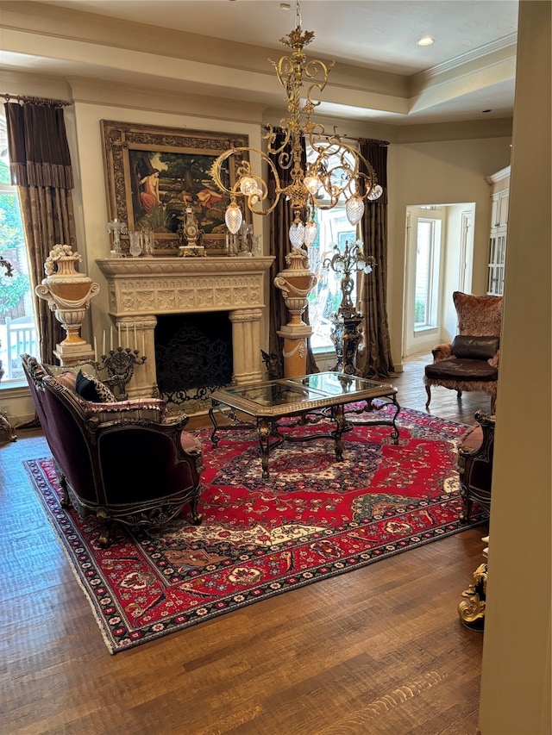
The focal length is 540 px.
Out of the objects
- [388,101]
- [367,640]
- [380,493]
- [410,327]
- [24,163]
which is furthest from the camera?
[410,327]

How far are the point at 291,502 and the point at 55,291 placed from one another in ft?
9.55

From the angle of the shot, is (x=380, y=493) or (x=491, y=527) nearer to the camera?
(x=491, y=527)

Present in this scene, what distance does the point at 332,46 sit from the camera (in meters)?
5.41

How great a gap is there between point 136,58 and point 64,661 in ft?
15.7

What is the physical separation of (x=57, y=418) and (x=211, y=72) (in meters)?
3.85

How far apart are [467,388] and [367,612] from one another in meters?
3.48

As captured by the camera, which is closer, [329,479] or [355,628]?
[355,628]

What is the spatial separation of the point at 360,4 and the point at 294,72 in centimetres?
147

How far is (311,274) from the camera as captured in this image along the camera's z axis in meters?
6.31

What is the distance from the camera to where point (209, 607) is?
2.54 metres

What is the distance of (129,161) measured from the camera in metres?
5.41

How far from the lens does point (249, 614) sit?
249 cm

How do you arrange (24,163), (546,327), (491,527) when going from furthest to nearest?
(24,163) → (491,527) → (546,327)

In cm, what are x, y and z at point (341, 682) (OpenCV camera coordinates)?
(25, 120, 206)

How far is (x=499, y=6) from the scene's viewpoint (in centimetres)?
460

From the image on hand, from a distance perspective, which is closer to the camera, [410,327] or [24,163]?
[24,163]

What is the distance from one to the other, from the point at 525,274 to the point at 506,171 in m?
6.32

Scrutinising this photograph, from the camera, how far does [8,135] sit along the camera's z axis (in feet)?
16.1

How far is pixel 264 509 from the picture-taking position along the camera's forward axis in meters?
3.49

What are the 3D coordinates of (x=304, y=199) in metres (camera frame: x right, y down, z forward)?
(0.21, -1.24, 3.99)

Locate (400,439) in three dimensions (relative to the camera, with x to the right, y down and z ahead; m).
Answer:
(1.10, 0.64, 4.78)

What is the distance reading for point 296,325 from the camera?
645 centimetres
